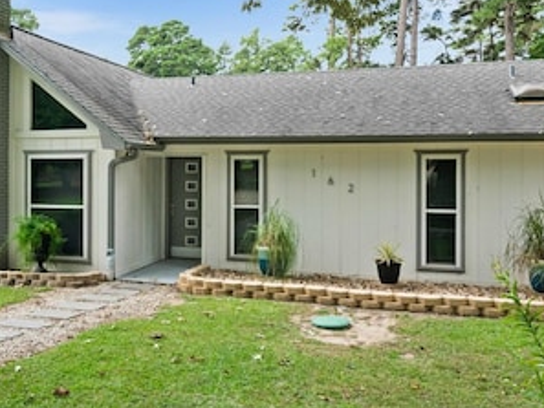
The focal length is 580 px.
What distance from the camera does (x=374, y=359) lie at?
571 centimetres

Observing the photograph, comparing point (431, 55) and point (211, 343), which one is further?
point (431, 55)

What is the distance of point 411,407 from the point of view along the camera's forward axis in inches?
177

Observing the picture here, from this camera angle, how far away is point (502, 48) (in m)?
23.6

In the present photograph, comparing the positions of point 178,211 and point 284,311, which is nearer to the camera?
point 284,311

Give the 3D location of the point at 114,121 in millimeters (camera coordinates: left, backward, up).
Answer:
(2577, -9241, 1345)

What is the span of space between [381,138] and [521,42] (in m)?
16.3

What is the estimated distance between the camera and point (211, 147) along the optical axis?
32.9 ft

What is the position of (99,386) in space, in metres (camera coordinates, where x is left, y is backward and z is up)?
(1.37, -4.63, -1.44)

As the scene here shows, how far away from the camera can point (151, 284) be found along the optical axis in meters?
9.18

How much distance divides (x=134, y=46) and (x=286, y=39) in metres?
9.14

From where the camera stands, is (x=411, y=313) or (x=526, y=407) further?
(x=411, y=313)

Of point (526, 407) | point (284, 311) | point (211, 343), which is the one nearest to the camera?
point (526, 407)

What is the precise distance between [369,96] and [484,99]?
1934 mm

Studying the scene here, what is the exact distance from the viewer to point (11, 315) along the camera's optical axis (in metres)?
7.13

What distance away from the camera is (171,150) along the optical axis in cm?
1043

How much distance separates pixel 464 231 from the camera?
30.4 feet

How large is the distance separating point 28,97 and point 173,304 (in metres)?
4.70

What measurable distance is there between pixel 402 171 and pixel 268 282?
9.10 feet

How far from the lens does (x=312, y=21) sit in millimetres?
19223

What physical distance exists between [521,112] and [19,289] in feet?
26.7

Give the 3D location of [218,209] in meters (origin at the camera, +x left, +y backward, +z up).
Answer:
(0.94, -10.08, -0.08)

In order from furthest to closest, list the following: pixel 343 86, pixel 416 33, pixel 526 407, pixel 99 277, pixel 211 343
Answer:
pixel 416 33
pixel 343 86
pixel 99 277
pixel 211 343
pixel 526 407
